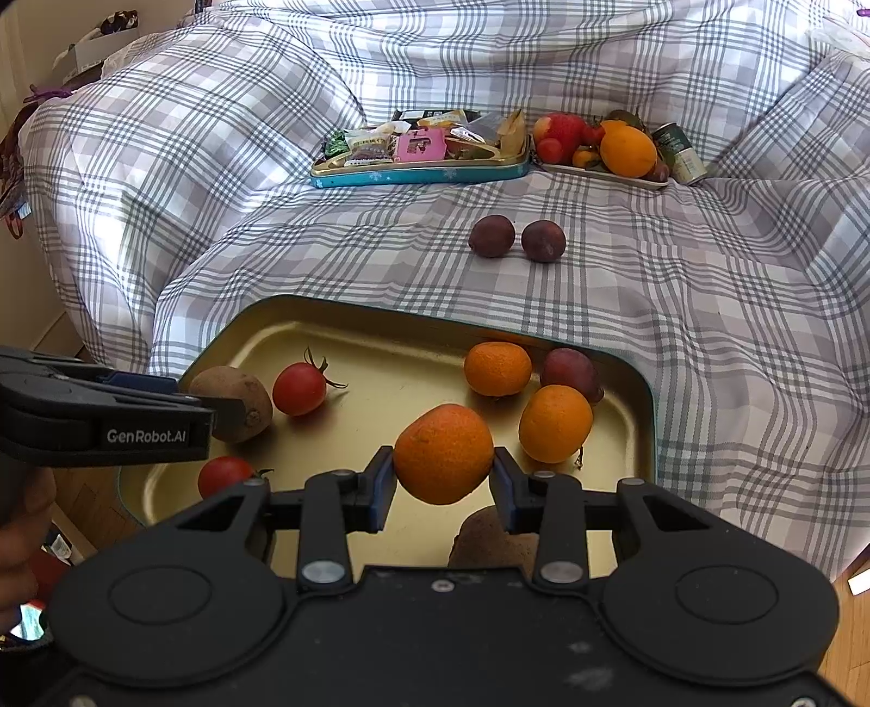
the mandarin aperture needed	0.03 meters
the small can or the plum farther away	the small can
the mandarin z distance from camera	0.12 meters
